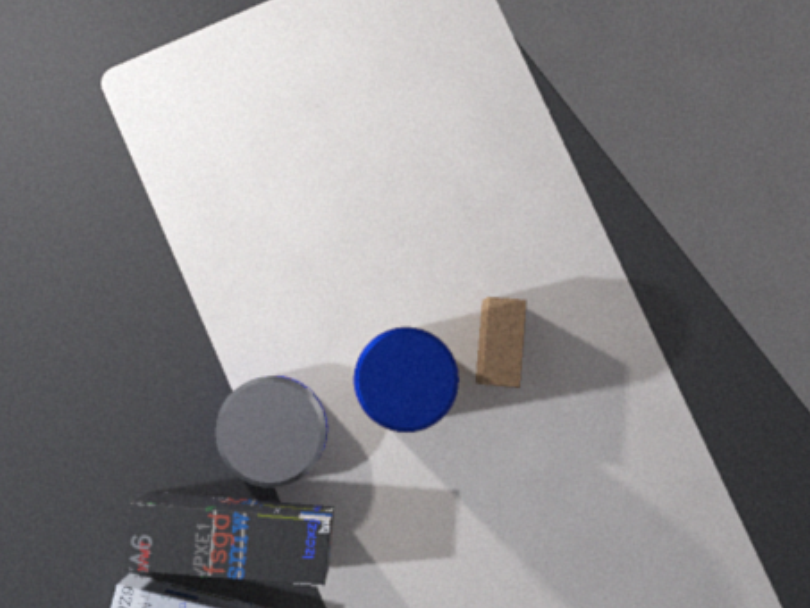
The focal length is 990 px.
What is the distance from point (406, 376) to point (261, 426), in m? 0.138 m
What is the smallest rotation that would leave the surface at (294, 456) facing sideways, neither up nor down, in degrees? 90°
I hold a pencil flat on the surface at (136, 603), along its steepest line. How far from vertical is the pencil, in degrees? 90°
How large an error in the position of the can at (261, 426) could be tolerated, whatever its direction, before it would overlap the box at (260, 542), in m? 0.015 m
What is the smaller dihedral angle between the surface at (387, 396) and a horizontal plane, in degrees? 0°
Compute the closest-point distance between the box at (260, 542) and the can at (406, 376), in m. 0.079 m
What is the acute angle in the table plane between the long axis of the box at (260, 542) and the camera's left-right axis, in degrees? 4°
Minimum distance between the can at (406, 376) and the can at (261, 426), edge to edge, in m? 0.030 m
